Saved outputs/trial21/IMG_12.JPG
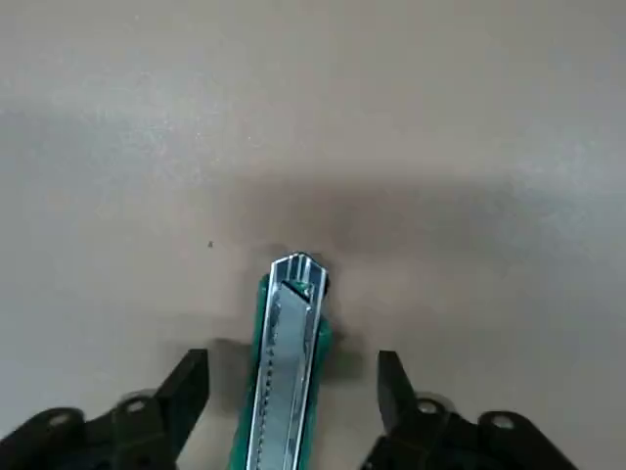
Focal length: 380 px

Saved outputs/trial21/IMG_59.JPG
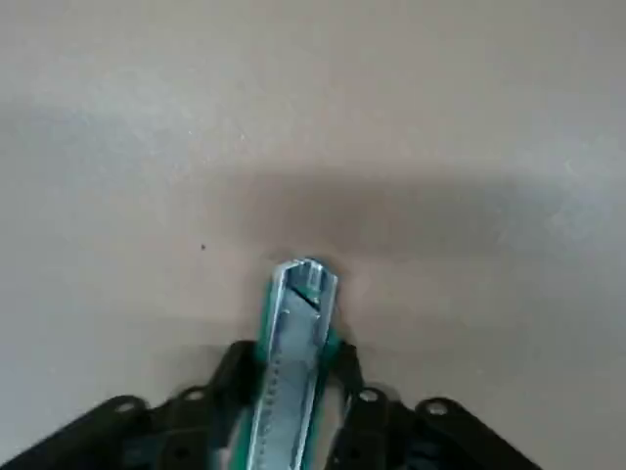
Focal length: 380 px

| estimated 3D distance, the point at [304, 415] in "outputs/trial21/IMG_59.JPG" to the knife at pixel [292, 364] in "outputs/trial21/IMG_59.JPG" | 2.1 centimeters. |
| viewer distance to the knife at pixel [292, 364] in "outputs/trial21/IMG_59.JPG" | 14.2 centimeters. |
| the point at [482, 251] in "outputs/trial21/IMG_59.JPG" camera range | 15.1 centimeters. |
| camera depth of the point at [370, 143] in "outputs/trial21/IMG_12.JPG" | 14.9 centimeters. |
